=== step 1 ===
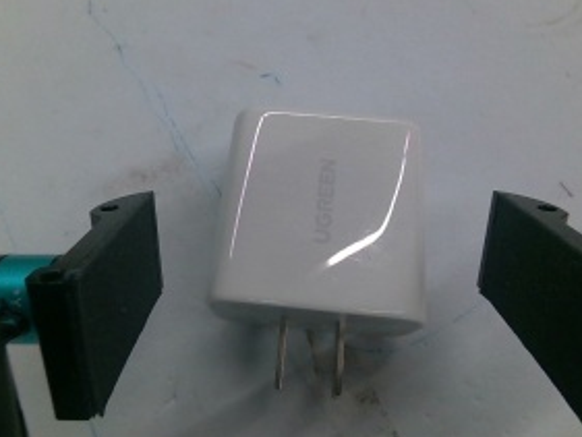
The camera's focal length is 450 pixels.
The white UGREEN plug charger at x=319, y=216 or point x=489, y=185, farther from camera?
point x=489, y=185
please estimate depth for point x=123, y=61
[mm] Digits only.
148
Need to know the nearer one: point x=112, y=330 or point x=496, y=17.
point x=112, y=330
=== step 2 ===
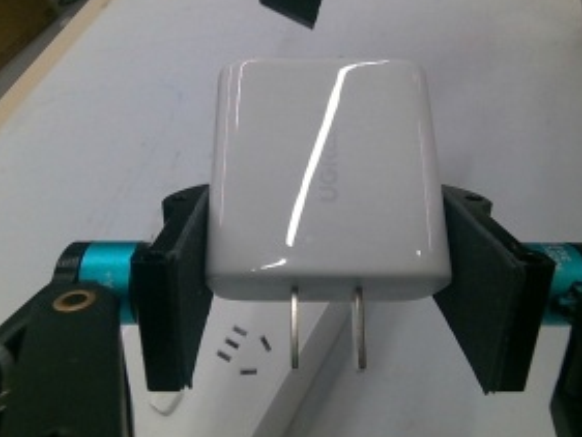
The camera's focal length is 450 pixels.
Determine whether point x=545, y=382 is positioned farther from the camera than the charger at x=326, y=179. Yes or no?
yes
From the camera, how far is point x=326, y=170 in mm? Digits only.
92
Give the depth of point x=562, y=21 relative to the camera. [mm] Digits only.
314
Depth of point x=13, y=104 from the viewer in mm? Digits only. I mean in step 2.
466
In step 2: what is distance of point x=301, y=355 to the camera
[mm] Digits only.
191
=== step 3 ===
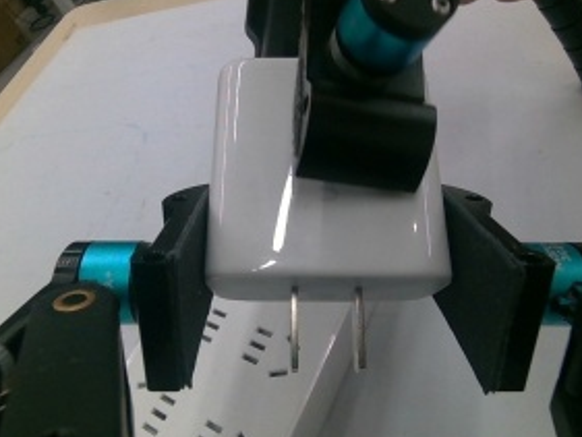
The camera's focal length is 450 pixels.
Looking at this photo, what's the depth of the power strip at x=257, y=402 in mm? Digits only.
177
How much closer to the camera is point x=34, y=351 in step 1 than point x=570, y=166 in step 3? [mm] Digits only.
140
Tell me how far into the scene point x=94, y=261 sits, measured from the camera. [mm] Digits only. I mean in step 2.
80
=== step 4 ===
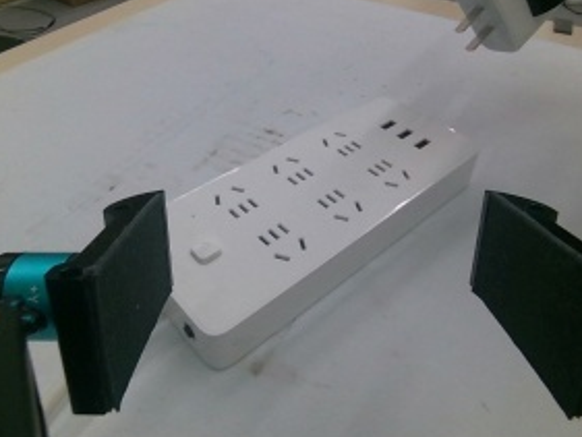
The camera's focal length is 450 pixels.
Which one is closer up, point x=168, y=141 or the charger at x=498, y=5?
charger at x=498, y=5
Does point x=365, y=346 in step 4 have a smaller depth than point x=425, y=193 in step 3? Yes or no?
no
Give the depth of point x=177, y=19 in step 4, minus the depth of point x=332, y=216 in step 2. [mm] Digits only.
416
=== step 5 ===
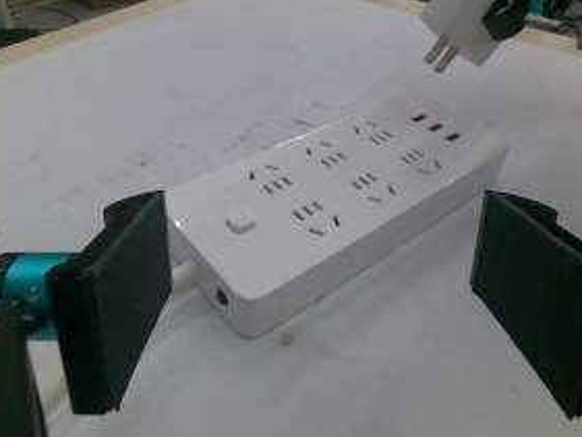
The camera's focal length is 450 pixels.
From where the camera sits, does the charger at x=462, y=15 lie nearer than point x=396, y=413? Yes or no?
no
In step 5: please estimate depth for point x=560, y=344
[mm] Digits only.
80
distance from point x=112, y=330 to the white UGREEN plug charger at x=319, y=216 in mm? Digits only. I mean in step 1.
47
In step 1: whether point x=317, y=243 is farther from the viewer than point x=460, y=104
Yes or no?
no
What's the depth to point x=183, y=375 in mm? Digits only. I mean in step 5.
193
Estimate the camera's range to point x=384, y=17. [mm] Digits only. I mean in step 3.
83
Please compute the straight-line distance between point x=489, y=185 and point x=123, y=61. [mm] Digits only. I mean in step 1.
123
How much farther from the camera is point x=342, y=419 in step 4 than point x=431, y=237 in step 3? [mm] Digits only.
103
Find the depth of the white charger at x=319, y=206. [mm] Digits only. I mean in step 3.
93
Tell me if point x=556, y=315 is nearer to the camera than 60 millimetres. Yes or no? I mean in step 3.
no
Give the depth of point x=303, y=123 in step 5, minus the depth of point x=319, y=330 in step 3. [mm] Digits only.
164
